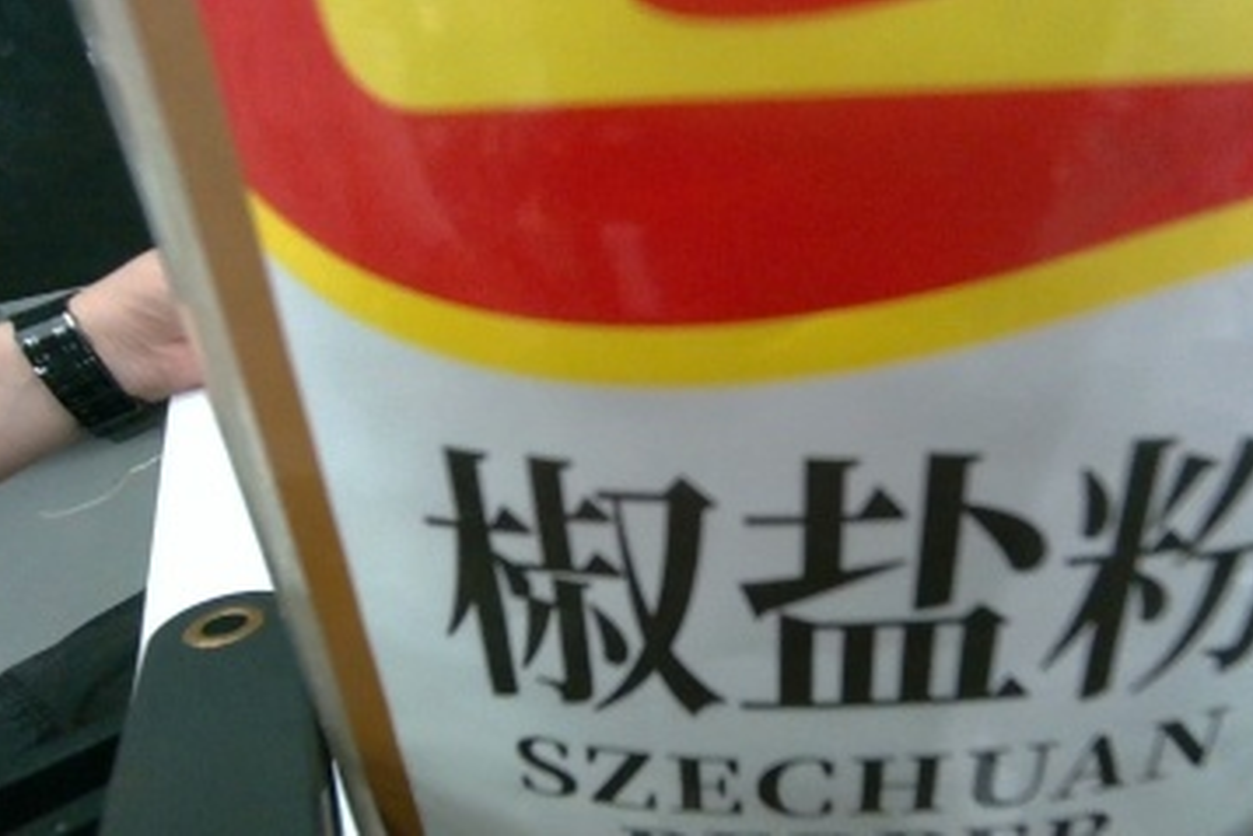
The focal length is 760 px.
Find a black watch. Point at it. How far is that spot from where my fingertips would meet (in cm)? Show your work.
Where the fingertips would meet: at (755, 459), depth ≈ 11.2 cm
Black watch: at (110, 414), depth ≈ 36.8 cm
Ahead = object depth - fingertip depth = 36.8 - 11.2 = 25.6 cm
Right of the fingertips ≈ -29.4 cm
Down from the fingertips ≈ -0.7 cm
Straight-line distance = sqrt(ahead^2 + right^2 + down^2) = sqrt(25.6^2 + (-29.4)^2 + (-0.7)^2) = 39.0 cm
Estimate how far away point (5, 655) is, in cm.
118.3
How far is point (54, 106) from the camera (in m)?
1.371
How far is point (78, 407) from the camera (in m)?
0.359
